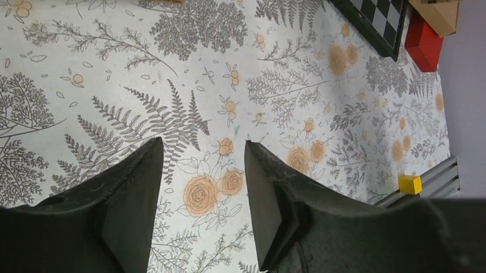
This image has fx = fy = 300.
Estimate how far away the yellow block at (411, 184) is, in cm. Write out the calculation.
Actual size ≈ 3.6 cm
Edge pixels: (399, 184), (421, 184)
Size in the image = 421 - 399 = 22 px
Depth = focal length × actual size / size in the image = 300 × 3.6 / 22 = 49.1 cm
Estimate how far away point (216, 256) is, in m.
0.30
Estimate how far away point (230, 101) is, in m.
0.32
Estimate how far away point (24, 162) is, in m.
0.22
